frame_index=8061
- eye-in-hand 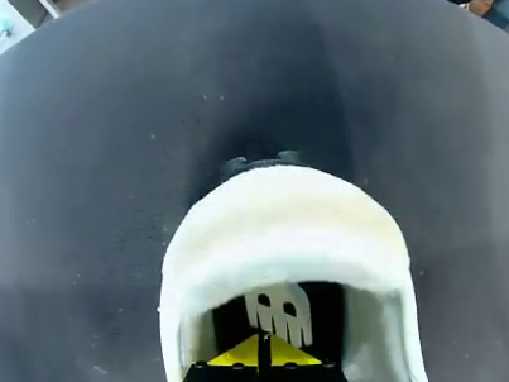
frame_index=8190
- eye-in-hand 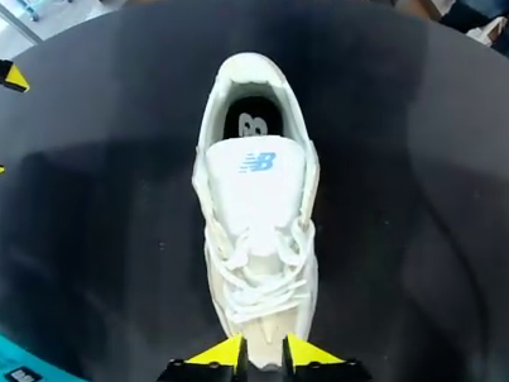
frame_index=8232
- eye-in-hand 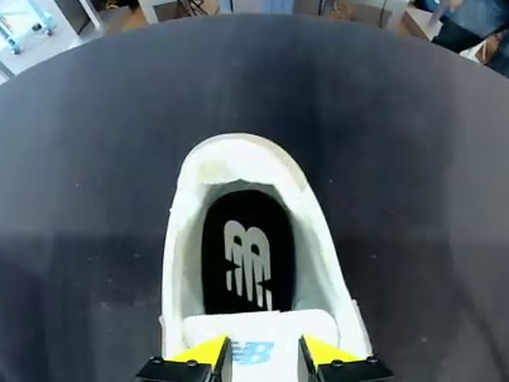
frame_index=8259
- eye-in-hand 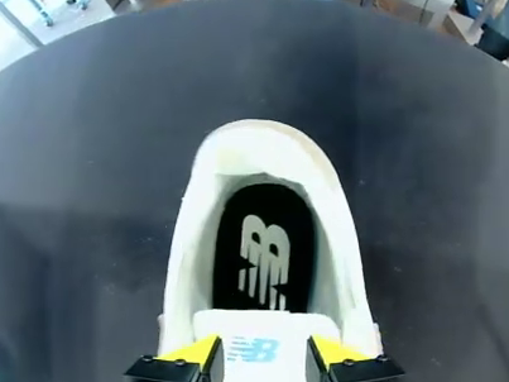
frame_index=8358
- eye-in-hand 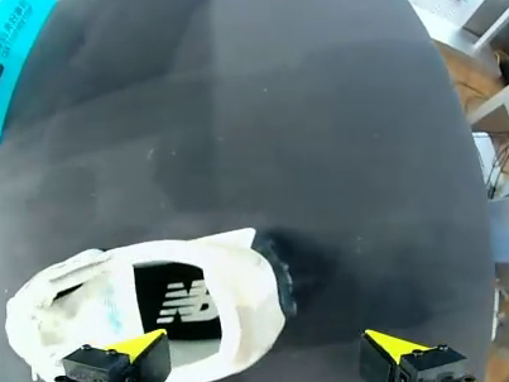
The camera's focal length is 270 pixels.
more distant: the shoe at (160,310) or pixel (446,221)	pixel (446,221)
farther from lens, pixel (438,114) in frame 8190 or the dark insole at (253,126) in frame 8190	pixel (438,114) in frame 8190
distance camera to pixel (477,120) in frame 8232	25 cm
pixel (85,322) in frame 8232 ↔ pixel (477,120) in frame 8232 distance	50 cm
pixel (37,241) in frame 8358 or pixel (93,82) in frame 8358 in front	pixel (37,241) in frame 8358
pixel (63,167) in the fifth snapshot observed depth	25 cm
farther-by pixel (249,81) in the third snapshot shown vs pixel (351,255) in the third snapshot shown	6 cm
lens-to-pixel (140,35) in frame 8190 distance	36 cm
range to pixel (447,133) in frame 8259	20 cm
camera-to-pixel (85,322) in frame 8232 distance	19 cm
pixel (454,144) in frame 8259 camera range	20 cm
